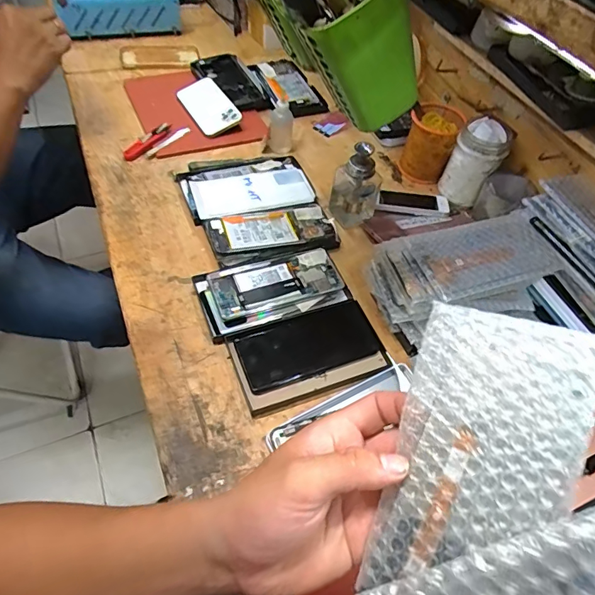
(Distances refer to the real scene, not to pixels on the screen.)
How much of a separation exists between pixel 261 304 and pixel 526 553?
391 mm

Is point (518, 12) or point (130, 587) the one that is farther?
point (130, 587)

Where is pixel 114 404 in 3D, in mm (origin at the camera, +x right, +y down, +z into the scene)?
(-461, 270, 1161)

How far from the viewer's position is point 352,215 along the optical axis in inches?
26.01

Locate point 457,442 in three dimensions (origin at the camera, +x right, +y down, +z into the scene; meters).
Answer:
(0.088, 0.079, 0.248)

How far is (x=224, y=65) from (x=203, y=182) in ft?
1.07

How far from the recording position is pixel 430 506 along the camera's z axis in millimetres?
249

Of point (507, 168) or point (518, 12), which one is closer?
point (518, 12)

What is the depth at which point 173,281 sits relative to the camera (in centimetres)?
57.5

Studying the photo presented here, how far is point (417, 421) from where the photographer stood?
26.1 centimetres

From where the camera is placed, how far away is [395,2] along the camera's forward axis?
287 mm

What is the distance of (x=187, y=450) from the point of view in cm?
45.1

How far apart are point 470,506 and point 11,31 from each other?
74.5cm

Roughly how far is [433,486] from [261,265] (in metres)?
0.38

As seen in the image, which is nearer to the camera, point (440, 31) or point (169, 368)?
point (169, 368)

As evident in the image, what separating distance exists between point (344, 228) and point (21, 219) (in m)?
0.66

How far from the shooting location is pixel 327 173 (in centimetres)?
72.7

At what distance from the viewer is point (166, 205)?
2.143ft

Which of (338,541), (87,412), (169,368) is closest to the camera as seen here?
(338,541)

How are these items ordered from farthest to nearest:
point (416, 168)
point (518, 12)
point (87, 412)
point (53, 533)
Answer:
point (87, 412)
point (416, 168)
point (53, 533)
point (518, 12)

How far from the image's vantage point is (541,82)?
1.699ft

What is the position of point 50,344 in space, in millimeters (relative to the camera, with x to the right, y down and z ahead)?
(-638, 121, 1193)

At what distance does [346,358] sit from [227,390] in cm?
14.0
